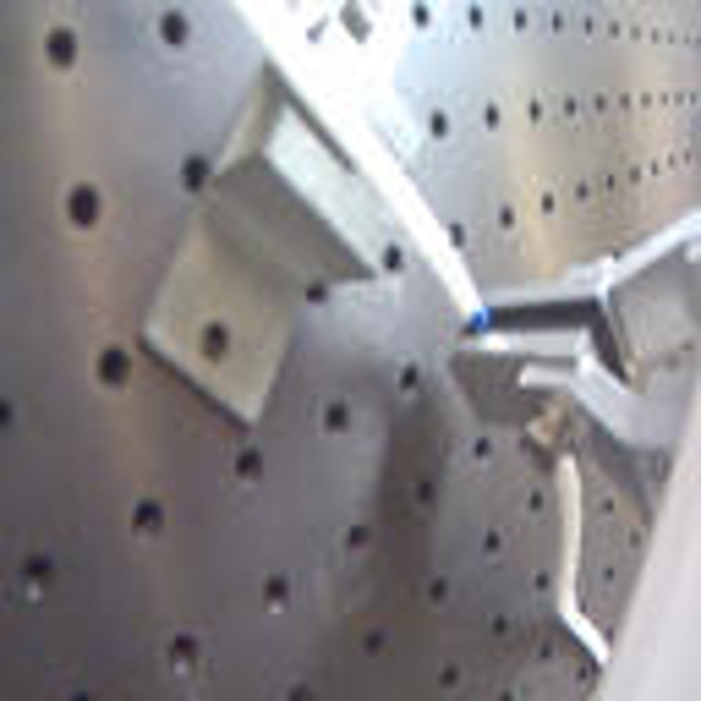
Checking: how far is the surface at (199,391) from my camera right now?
4.7 inches.

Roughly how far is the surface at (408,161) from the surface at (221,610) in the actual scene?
Best guess: 3.3 inches.

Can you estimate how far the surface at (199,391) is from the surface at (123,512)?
approx 1.0 inches

